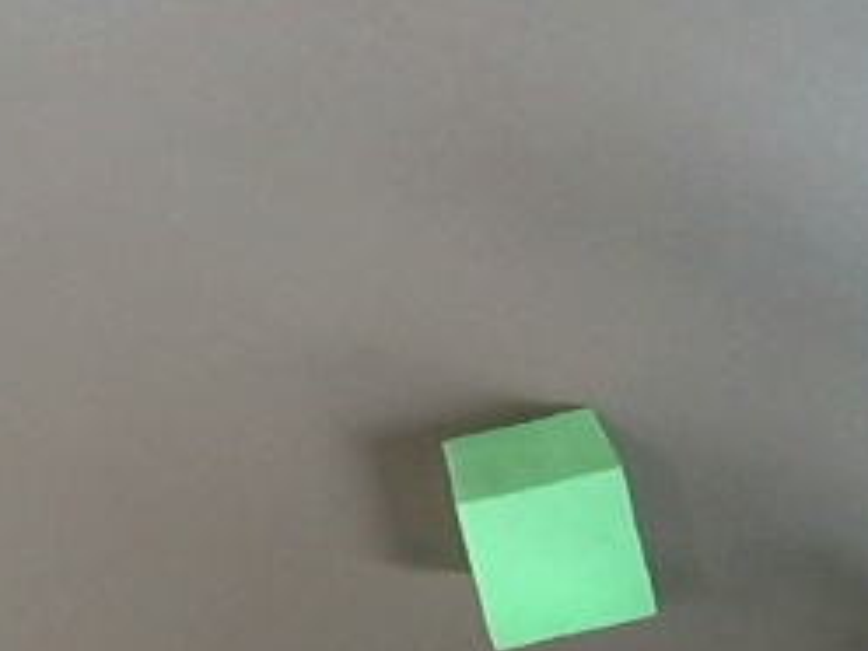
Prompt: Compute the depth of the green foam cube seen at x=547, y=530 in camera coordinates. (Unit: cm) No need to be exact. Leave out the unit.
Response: 48

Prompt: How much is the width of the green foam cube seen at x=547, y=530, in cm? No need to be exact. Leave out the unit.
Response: 6

